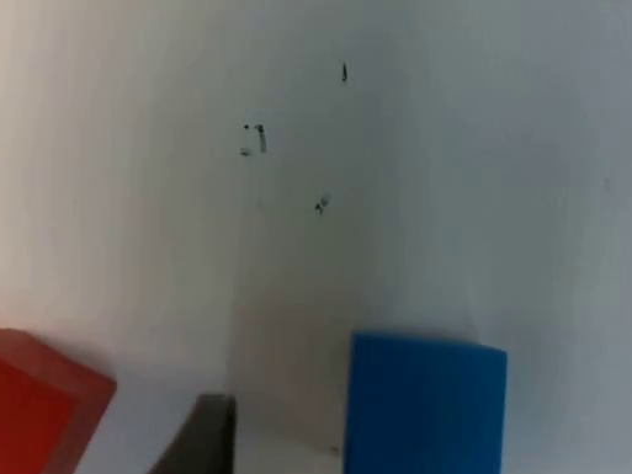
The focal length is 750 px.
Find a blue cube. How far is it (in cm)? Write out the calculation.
Position in the image: (428, 398)
Endpoints: (347, 415), (502, 427)
Size in the image = sqrt((502 - 347)^2 + (427 - 415)^2) = 155 px
Actual size: about 4.8 cm
Distance from the camera = focal length * actual size / size in the image = 750 * 4.8 / 155 = 23.2 cm
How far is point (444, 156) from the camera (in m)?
0.292
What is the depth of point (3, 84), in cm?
31.1
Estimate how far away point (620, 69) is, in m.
0.288
